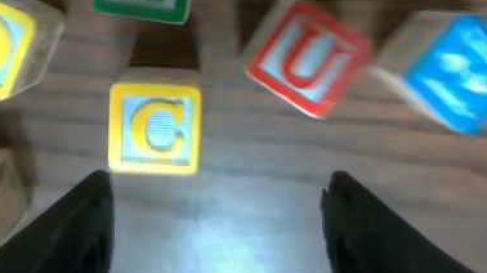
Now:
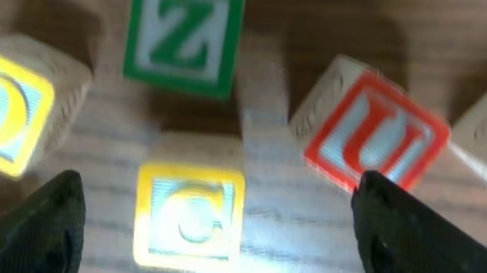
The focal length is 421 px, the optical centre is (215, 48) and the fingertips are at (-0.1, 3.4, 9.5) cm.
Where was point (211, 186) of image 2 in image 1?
[173, 100]
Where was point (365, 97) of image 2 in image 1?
[297, 21]
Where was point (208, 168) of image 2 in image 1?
[170, 84]
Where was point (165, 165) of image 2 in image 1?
[132, 84]
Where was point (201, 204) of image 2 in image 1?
[164, 116]
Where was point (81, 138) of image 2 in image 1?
[58, 76]
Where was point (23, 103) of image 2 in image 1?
[7, 35]
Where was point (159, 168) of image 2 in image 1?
[127, 86]
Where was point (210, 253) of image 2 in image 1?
[174, 158]
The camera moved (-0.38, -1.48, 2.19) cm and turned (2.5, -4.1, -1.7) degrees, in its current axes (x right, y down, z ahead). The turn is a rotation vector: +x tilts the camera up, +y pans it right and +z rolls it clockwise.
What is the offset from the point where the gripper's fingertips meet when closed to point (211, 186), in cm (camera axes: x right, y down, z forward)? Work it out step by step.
In image 1: (173, 100)
Lens distortion: small
Without the rotation = (173, 100) rotated by (-2.5, 4.1, 1.7) degrees = (201, 118)
Parallax in y = 118 - 186 = -68 px
Pixels from centre = 118 - 48 = 70 px
Depth = (focal length * move down - pixels from centre * move ahead) / parallax = (421 * (-1.48) - 70 * 2.19) / (-68) = (-623.08 - 153.3) / (-68) = -776.38 / (-68) = 11.4 cm
Right of the camera = (x - centre x) * depth / focal length = (211 - 215) * 11.4 / 421 = -0.1 cm
Down from the camera = (y - centre y) * depth / focal length = (186 - 48) * 11.4 / 421 = 3.7 cm
From the fingertips = (right, down, depth) - fingertips = (-0.1, 3.7, 11.4) - (-0.1, 3.4, 9.5) = (0.0, 0.3, 1.9) cm
Would closing now pinch that exact spot? no
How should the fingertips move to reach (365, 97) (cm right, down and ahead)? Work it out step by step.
In image 1: (297, 21)
Lens distortion: small
Without the rotation = (297, 21) rotated by (-2.5, 4.1, 1.7) degrees = (329, 42)
Parallax in y = 42 - 97 = -55 px
Pixels from centre = 42 - 48 = -6 px
Depth = (focal length * move down - pixels from centre * move ahead) / parallax = (421 * (-1.48) - (-6) * 2.19) / (-55) = (-623.08 - (-13.14)) / (-55) = -609.94 / (-55) = 11.1 cm
Right of the camera = (x - centre x) * depth / focal length = (365 - 215) * 11.1 / 421 = 4.0 cm
Down from the camera = (y - centre y) * depth / focal length = (97 - 48) * 11.1 / 421 = 1.3 cm
From the fingertips = (right, down, depth) - fingertips = (4.0, 1.3, 11.1) - (-0.1, 3.4, 9.5) = (4.1, -2.1, 1.6) cm
Would closing now pinch that exact spot? no
